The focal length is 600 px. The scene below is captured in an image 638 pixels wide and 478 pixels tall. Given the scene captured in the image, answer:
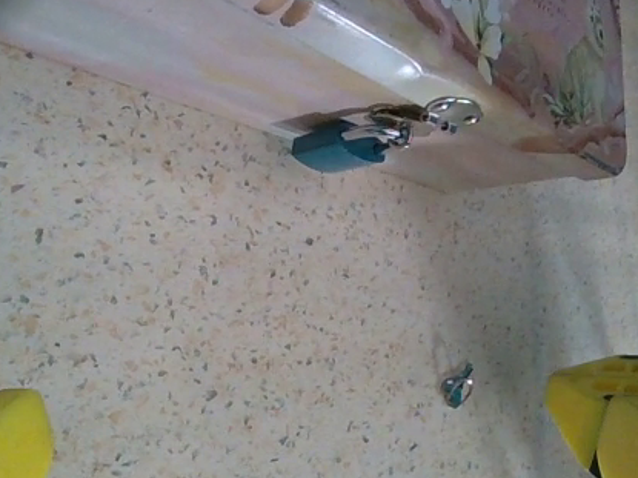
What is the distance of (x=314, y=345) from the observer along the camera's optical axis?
0.781ft

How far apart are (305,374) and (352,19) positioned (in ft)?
0.469

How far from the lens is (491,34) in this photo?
182 mm

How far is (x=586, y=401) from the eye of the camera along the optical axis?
0.854ft

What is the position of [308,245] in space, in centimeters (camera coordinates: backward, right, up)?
(-23.9, -0.4, -0.2)

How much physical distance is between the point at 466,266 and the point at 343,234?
0.313 ft

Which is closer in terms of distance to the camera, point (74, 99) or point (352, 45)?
point (352, 45)

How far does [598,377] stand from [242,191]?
185mm

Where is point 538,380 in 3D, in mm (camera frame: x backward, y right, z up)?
(-365, 132, -85)

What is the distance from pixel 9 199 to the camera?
0.530 feet

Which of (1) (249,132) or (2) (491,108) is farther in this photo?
(1) (249,132)

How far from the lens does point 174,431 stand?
0.635ft

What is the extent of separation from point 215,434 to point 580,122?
173mm

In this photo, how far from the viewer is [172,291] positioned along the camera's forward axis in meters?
0.195

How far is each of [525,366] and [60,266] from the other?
275 millimetres

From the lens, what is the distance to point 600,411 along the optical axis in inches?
9.96

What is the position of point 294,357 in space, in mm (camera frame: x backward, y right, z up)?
(-231, -9, -45)

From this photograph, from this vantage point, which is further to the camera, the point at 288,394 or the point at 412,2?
the point at 288,394

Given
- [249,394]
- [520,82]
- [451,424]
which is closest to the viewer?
[520,82]

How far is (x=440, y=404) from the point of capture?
29.4cm

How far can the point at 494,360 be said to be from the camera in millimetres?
332

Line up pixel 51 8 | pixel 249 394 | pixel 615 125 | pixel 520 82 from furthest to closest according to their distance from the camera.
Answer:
pixel 615 125, pixel 249 394, pixel 520 82, pixel 51 8

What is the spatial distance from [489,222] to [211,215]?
0.187 metres
